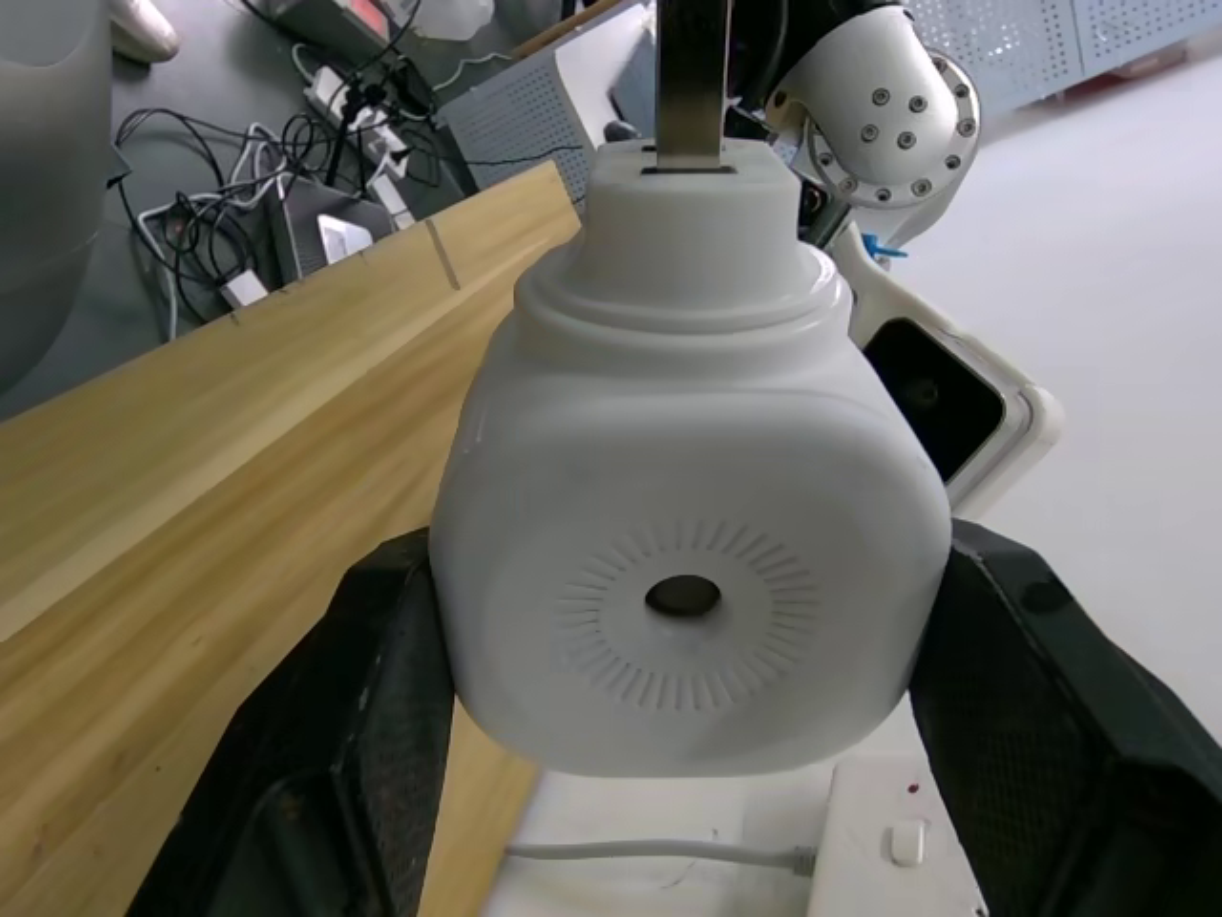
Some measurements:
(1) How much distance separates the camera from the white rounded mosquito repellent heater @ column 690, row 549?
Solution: 8.0 cm.
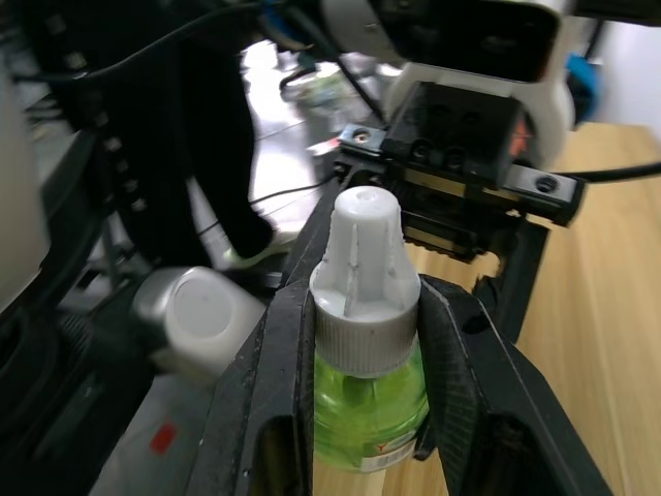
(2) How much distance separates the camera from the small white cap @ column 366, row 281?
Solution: 8.4 cm.
